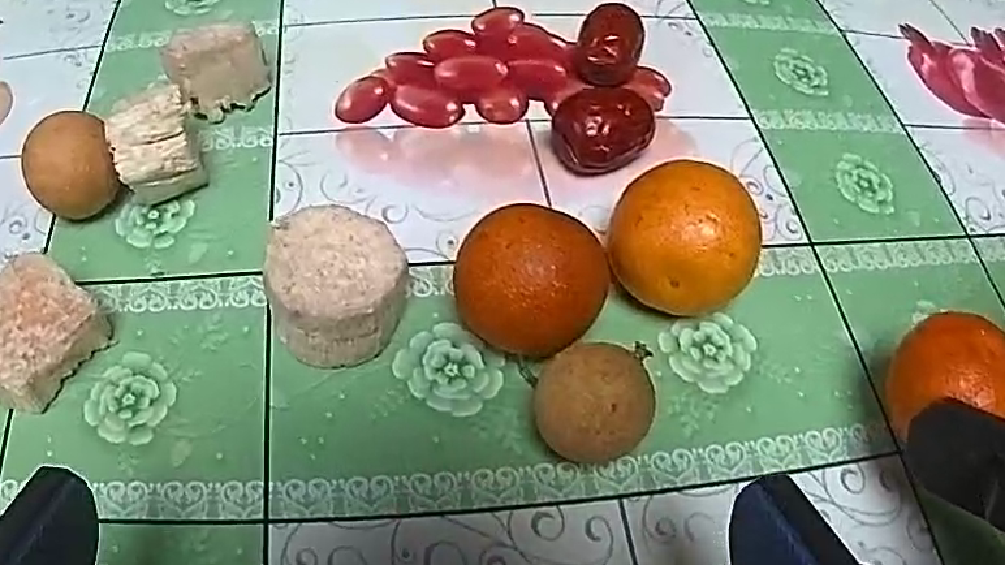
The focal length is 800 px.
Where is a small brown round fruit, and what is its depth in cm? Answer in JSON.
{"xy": [591, 404], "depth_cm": 14.1}
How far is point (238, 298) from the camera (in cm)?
18.0
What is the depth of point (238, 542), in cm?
14.3
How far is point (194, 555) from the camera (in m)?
0.141
